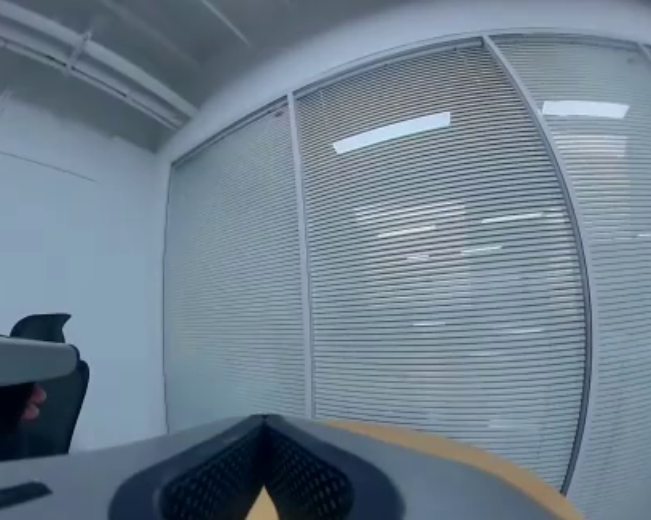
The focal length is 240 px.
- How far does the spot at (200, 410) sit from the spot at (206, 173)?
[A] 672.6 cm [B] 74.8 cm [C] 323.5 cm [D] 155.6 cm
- [D] 155.6 cm
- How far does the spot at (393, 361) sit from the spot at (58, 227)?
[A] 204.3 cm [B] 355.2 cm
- [A] 204.3 cm
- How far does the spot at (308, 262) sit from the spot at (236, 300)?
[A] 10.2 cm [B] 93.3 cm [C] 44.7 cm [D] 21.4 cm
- [C] 44.7 cm
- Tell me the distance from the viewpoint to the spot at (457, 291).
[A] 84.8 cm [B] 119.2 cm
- [A] 84.8 cm
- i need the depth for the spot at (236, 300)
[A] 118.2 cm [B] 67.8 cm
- [A] 118.2 cm
